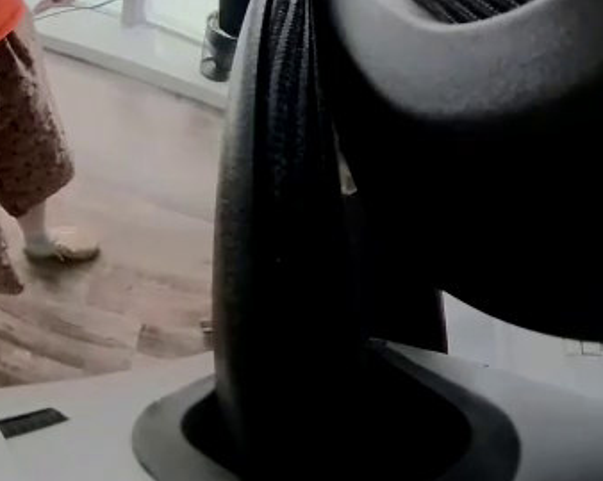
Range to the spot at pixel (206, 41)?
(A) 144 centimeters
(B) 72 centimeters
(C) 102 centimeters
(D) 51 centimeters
C
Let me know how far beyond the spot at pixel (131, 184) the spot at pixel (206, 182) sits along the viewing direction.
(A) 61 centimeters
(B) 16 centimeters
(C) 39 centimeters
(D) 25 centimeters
B
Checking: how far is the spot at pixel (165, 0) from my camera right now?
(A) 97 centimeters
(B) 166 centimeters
A
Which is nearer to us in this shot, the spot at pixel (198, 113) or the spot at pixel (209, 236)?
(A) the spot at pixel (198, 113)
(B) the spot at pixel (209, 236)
B
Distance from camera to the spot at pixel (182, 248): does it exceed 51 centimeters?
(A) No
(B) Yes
B
